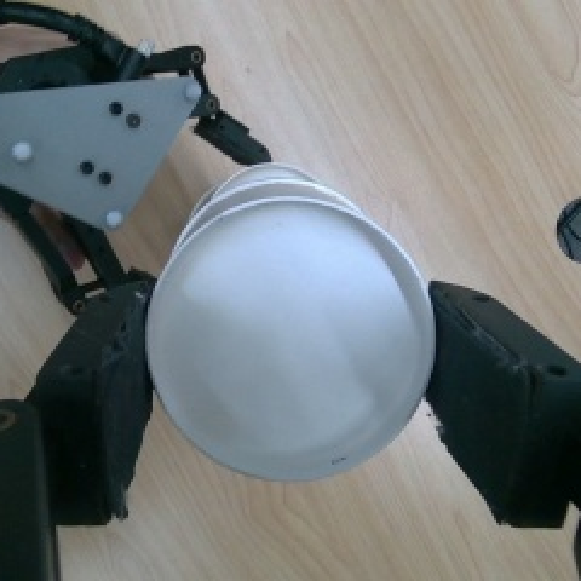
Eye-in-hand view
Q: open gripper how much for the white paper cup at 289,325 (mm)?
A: approx. 50 mm
